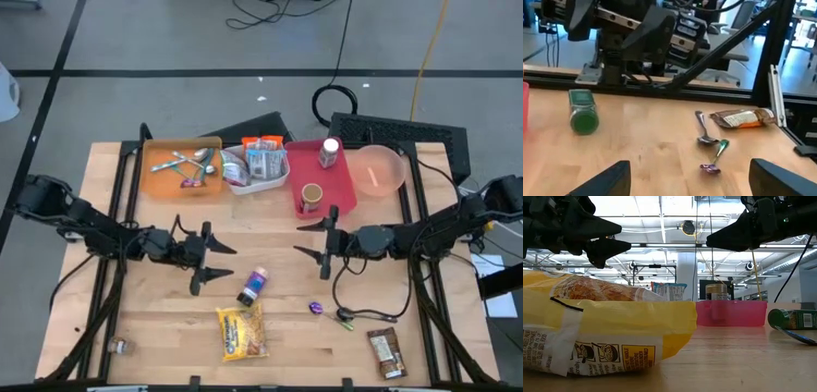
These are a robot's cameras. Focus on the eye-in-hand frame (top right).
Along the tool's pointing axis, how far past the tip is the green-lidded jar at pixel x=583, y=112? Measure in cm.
30.3
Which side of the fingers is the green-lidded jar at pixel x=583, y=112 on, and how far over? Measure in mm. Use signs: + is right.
-137
